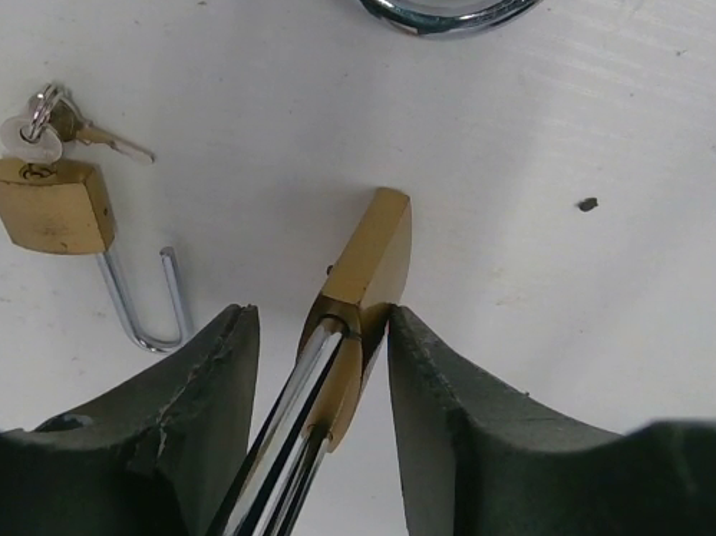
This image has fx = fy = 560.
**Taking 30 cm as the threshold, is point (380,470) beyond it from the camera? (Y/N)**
N

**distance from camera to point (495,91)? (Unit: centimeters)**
~13.0 cm

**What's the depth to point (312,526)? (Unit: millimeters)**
~292 mm

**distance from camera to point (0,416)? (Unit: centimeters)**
~25.1 cm

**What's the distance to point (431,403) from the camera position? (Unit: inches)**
~3.3 in

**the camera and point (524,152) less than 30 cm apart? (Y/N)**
Y

